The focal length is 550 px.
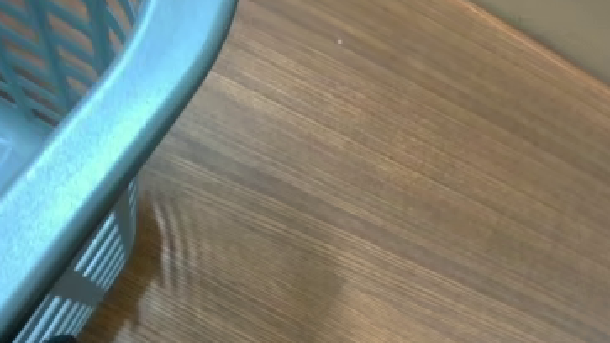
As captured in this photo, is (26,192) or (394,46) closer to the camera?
(26,192)

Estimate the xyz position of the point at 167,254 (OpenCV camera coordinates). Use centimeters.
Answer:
(-9.1, 5.5, 37.5)

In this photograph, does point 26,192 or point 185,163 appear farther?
point 185,163

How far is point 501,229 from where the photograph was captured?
0.418m

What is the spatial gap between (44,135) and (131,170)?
0.294m

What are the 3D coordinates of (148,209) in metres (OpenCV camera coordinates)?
(-0.105, 0.026, 0.383)

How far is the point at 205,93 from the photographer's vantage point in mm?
418

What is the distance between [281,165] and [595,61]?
0.302m

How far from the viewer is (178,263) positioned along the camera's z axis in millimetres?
375

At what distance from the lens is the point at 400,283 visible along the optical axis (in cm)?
39.2

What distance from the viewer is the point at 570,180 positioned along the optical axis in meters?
0.441

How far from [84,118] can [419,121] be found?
35.6 centimetres

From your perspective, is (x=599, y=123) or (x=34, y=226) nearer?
(x=34, y=226)

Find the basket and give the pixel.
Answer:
(160, 68)

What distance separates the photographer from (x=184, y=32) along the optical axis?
117mm

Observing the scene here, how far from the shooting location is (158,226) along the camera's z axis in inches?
14.99

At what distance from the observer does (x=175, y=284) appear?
37.0cm

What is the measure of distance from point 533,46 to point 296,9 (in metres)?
0.217
